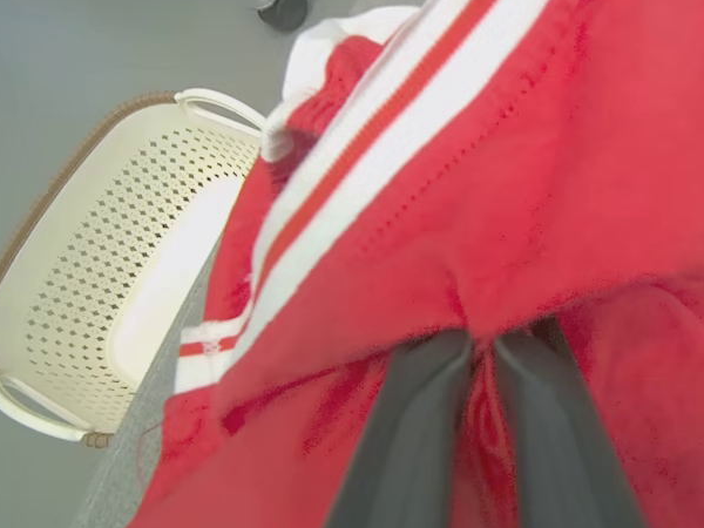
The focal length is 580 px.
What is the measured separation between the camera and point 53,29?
94.4cm

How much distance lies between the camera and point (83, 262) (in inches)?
25.87

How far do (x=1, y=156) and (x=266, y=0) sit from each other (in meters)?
0.427

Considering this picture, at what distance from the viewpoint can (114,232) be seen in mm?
673

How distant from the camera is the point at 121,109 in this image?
0.627 meters

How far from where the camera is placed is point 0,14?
998mm

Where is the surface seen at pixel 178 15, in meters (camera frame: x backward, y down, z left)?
(-0.864, -0.349, 0.238)

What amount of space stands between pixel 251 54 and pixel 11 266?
375 millimetres

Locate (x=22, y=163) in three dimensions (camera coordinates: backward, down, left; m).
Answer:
(-0.874, -0.136, 0.427)

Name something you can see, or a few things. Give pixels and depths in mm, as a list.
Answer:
- cream basket (87, 288): 662 mm

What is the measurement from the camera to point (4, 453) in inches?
28.95

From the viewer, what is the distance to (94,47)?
2.955 feet

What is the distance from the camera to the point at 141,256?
698 millimetres

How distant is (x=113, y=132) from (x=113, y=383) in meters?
0.248
